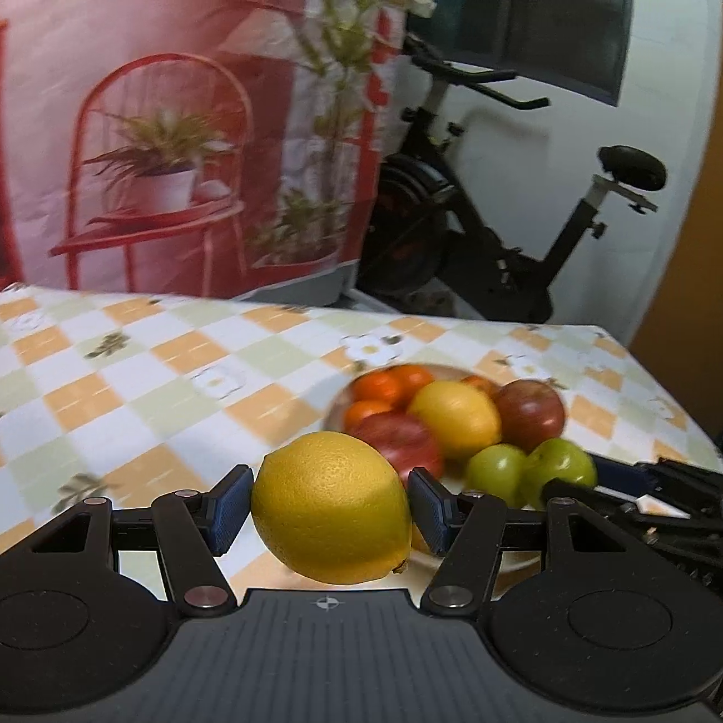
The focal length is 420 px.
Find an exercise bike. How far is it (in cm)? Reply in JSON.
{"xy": [412, 244], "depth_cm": 131.2}
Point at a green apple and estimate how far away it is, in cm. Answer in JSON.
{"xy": [554, 457], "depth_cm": 19.9}
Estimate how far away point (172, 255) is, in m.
0.825
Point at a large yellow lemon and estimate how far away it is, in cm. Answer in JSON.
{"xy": [328, 505], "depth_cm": 12.4}
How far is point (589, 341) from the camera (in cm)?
51.2
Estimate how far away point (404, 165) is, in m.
1.199
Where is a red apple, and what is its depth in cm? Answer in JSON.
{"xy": [529, 405], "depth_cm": 27.1}
